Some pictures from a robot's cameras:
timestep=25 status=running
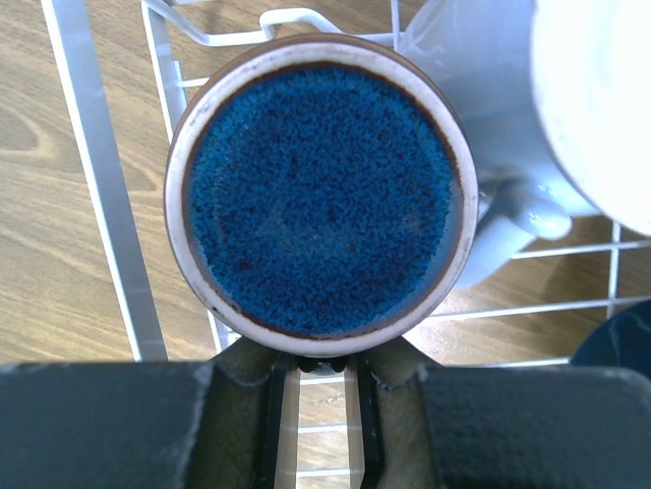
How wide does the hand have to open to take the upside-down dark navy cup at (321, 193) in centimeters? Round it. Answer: approximately 6 centimetres
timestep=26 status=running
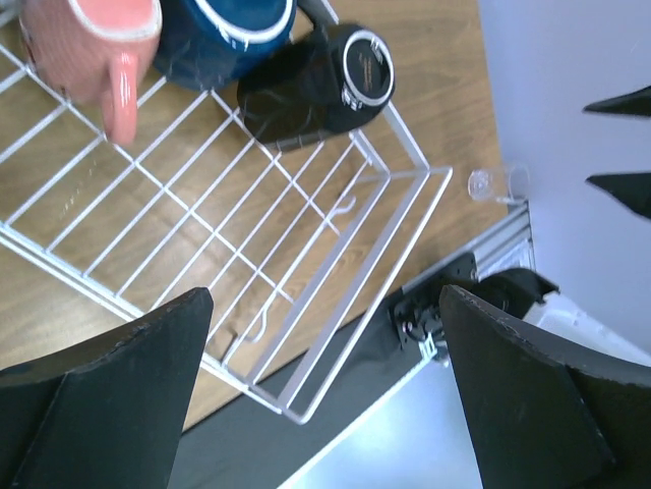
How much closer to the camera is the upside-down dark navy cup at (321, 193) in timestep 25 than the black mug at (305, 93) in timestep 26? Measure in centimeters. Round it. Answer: 19 centimetres
